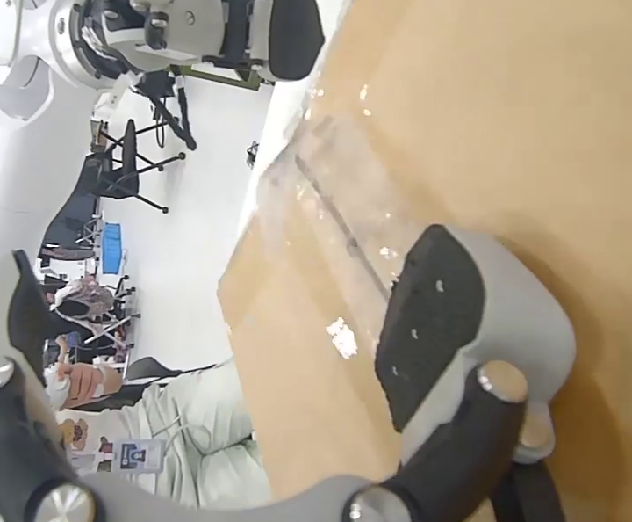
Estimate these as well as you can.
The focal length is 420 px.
How far from the camera would you say the surface at (146,115) is?
(A) 3209 mm
(B) 2103 mm
(C) 4895 mm
A
Quick sanity check: the surface at (255,400) more than 110 mm out from the camera?
(A) No
(B) Yes
B
Tell me the distance from the viewpoint to the surface at (53,8).
(A) 254 mm
(B) 392 mm
A
What is the Euclidean distance between the surface at (437,246) and the surface at (219,473)?
(A) 920 mm
(B) 1691 mm
A
Give me the range from the camera to the surface at (219,473).
(A) 6672 mm
(B) 3380 mm
(C) 868 mm
(D) 1713 mm
C
How far away from the viewer does the surface at (225,446) sit?
(A) 423 mm
(B) 923 mm
B
